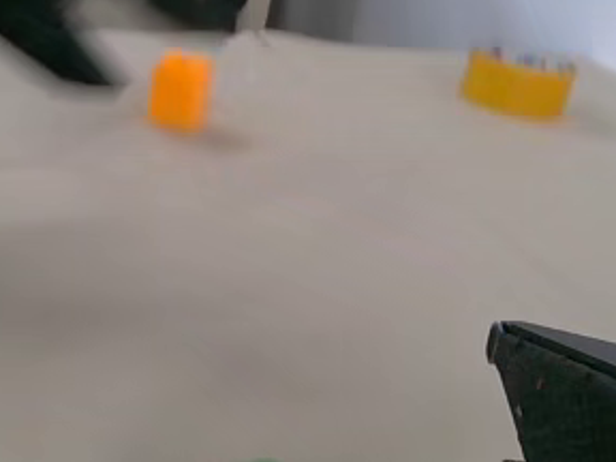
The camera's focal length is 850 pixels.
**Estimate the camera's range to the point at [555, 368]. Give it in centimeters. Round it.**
About 9 centimeters.

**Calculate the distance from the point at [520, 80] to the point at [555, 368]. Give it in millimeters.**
I'd say 655 millimeters.

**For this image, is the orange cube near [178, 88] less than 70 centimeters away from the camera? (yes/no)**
yes

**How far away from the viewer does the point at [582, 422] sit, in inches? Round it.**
Estimated at 3 inches.

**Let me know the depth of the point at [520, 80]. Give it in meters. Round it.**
I'd estimate 0.72 meters.

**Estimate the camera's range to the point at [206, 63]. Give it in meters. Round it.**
0.54 meters from the camera.

